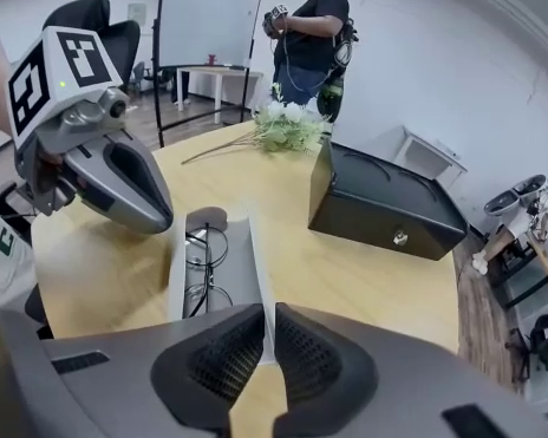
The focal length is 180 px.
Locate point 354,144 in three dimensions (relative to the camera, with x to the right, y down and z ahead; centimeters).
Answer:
(123.8, -113.3, 249.2)

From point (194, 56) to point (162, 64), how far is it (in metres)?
0.284

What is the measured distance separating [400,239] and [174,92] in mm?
4055

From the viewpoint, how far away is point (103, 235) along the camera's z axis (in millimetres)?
179

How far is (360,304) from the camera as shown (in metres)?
0.186

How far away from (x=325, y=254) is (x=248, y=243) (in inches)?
3.89

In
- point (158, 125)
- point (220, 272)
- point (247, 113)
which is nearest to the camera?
point (220, 272)

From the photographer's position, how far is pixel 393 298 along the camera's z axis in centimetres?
19.6

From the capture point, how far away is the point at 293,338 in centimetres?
8.8

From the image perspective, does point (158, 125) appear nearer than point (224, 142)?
No

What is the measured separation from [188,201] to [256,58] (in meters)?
3.186

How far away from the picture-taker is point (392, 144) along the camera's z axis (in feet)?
7.255

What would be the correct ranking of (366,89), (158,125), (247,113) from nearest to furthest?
1. (158,125)
2. (366,89)
3. (247,113)

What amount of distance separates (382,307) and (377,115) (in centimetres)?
277.6

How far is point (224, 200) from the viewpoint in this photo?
0.856ft

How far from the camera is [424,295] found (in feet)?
0.665

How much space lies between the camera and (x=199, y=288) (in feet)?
0.545

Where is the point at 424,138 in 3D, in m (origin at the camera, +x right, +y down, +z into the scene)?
(1.730, -0.913, 1.600)

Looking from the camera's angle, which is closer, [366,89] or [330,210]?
[330,210]

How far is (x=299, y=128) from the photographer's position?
373mm

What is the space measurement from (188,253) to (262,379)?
5.80 inches

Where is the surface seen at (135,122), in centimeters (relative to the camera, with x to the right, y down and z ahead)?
(-219.7, -153.5, 219.8)
